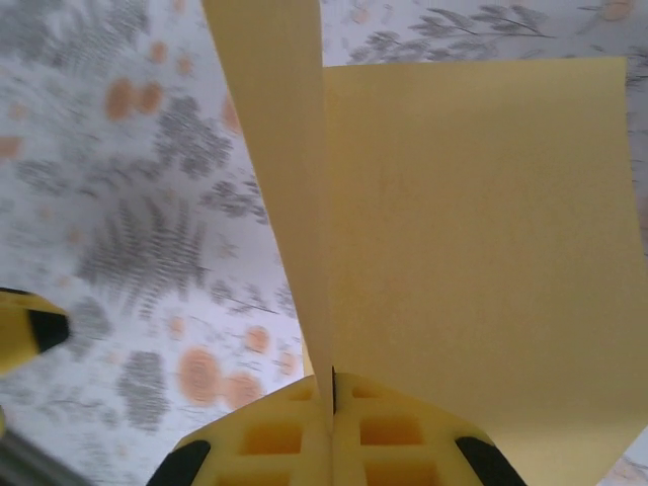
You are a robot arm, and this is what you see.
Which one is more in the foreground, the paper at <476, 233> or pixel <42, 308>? the paper at <476, 233>
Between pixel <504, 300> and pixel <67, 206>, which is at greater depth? pixel <67, 206>
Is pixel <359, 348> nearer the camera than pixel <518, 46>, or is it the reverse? pixel <359, 348>
